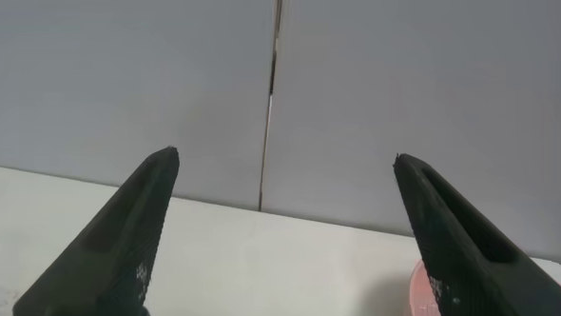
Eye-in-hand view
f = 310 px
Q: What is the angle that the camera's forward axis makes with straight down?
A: Roughly 50 deg.
